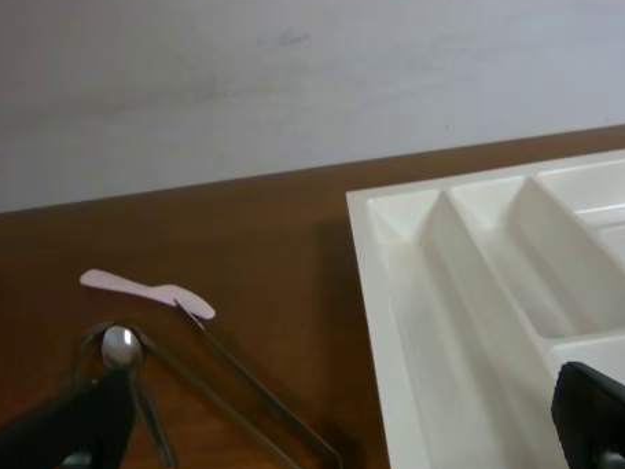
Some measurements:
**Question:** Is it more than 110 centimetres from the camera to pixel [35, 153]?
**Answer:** No.

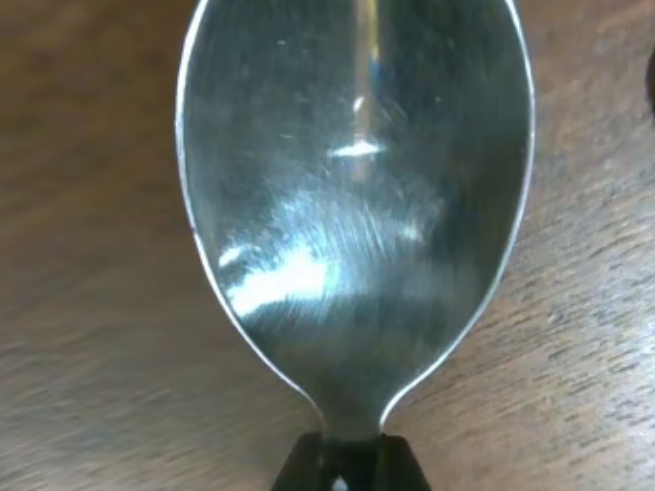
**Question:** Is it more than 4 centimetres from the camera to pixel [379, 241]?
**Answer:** Yes.

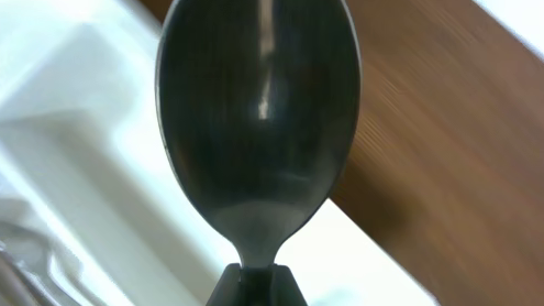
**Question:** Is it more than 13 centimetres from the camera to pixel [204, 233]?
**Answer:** Yes.

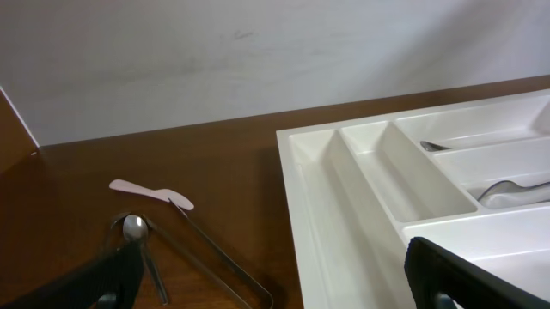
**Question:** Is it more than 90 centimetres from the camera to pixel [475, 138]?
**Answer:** No.

